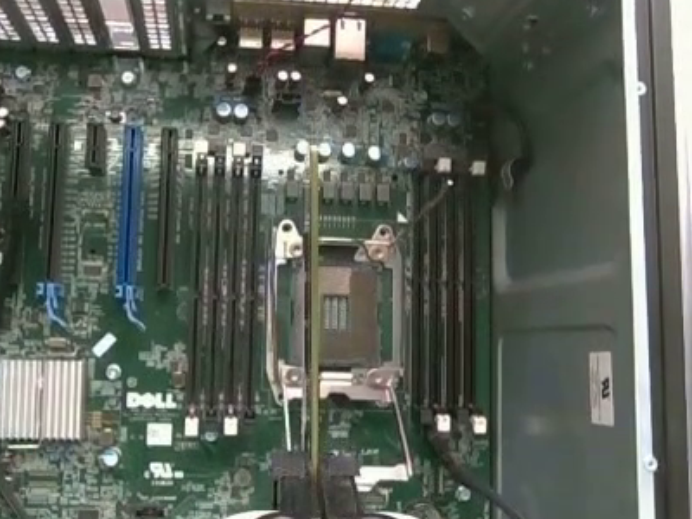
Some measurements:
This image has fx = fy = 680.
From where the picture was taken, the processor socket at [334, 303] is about thirty-eight centimetres away.
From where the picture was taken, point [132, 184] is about thirty-seven centimetres away.
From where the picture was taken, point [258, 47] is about thirty-eight centimetres away.
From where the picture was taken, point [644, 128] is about twenty-seven centimetres away.
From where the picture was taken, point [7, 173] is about thirty-six centimetres away.
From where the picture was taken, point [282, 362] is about thirty-seven centimetres away.
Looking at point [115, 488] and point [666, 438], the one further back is point [115, 488].
